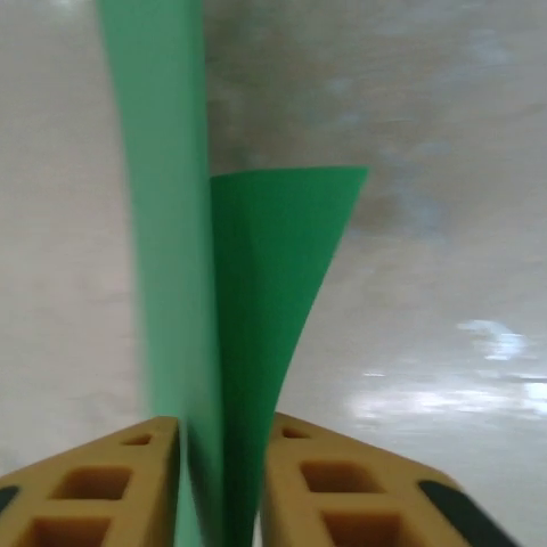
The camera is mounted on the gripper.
tool-frame planar gripper move to the green sheet at (274, 213) = Right: 11 mm, up: 44 mm
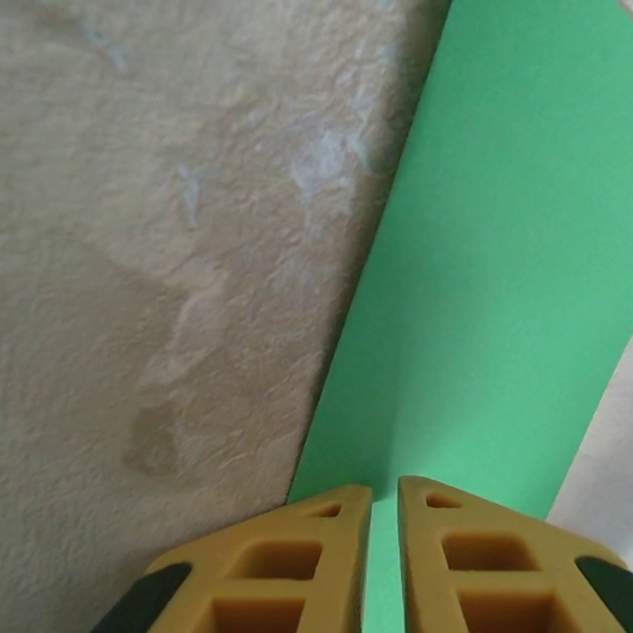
tool-frame planar gripper move to the green sheet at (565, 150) = Right: 32 mm, up: 59 mm
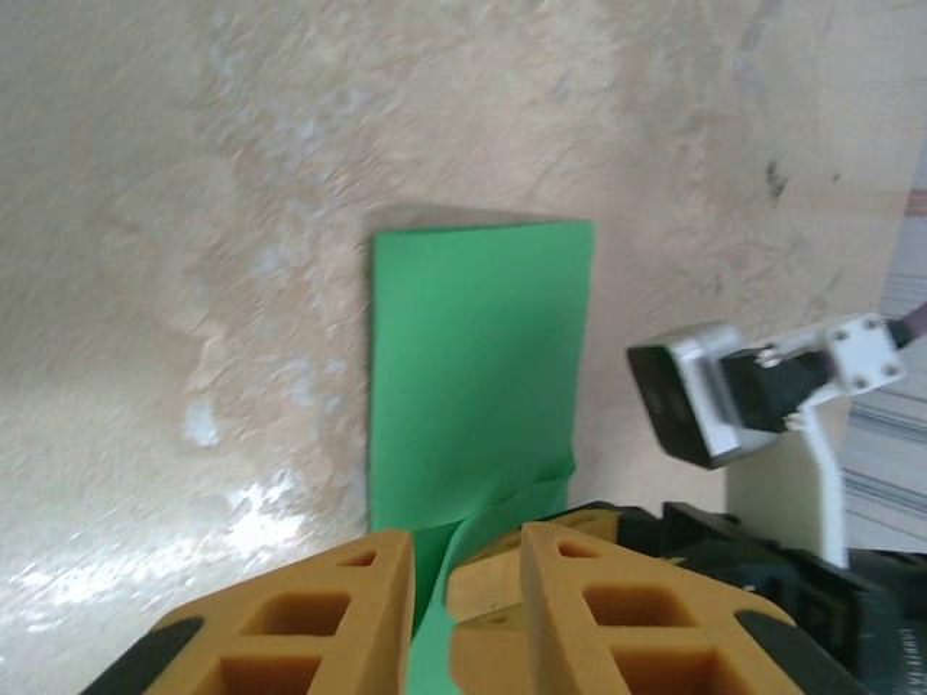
tool-frame planar gripper move to the green sheet at (478, 307) = Right: 5 mm, up: 5 mm
